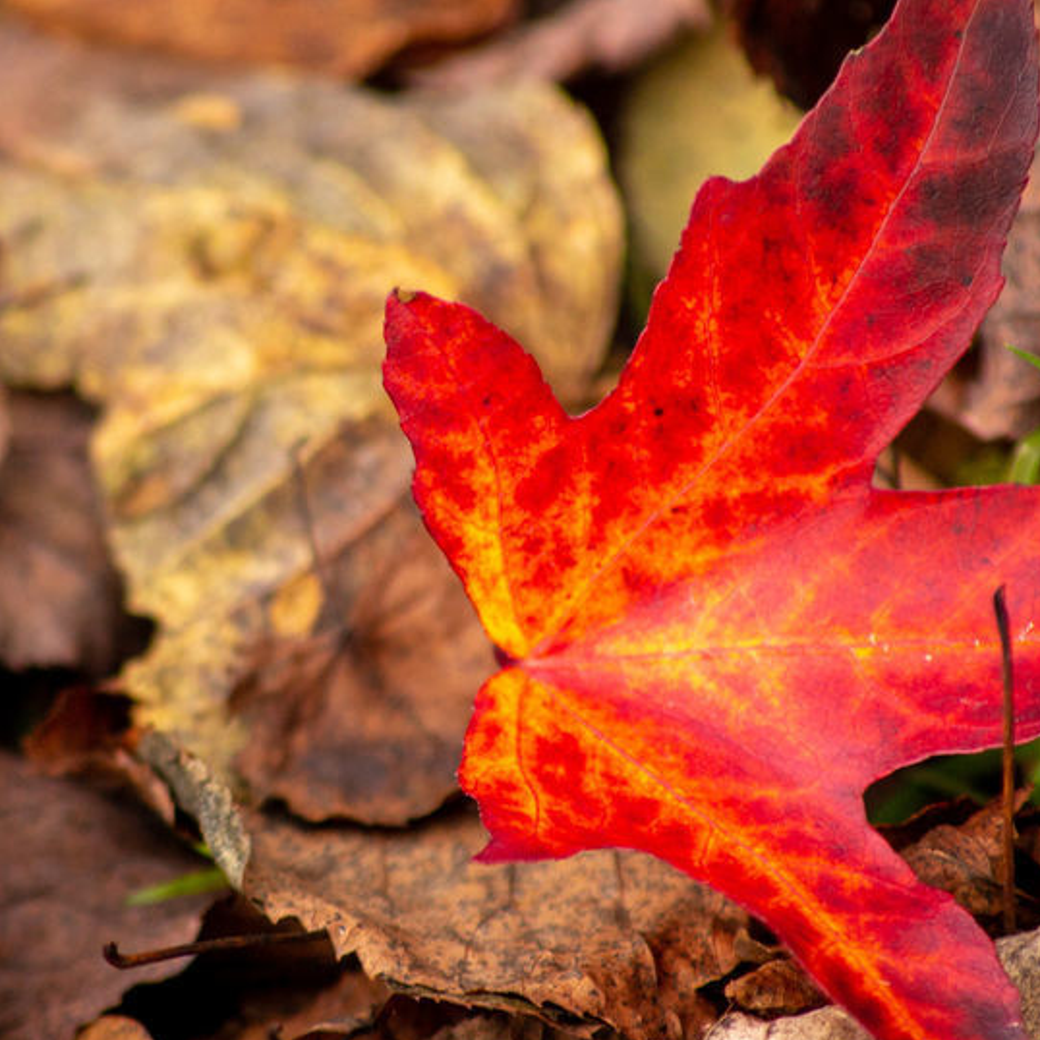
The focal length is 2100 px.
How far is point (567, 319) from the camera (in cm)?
23.3
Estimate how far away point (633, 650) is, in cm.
16.3
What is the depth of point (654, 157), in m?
0.248
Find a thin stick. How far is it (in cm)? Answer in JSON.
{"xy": [1010, 754], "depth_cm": 15.2}
